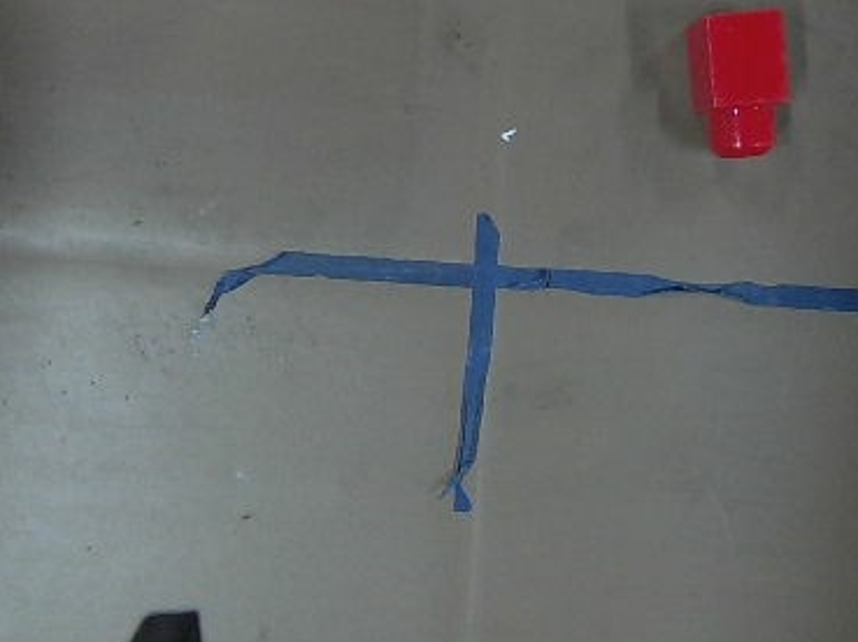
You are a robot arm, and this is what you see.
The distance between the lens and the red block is 16.7 in.
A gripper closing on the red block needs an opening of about 1.5 in.
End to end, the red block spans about 2.3 in.
